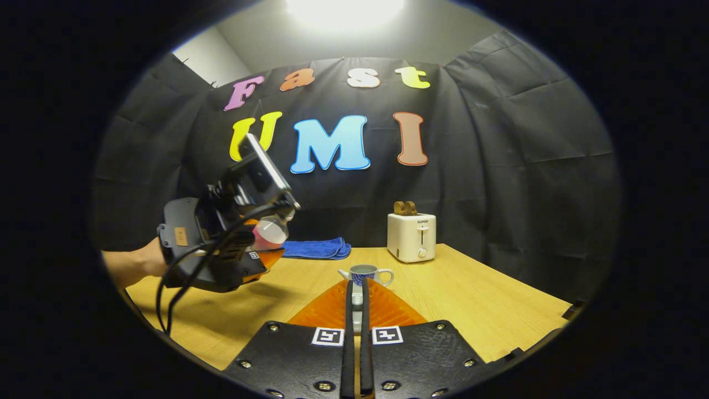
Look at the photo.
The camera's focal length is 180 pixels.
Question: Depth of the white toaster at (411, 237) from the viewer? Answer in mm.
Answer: The depth is 499 mm.

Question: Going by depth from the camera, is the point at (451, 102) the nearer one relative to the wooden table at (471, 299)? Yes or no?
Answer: No.

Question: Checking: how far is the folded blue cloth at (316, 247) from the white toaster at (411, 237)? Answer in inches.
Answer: Straight line: 13.9 in.

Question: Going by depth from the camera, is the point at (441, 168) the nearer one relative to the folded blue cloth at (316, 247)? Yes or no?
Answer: No.

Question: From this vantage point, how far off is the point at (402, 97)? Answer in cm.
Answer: I'd estimate 76.2 cm.

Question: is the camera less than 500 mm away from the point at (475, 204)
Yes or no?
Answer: No.

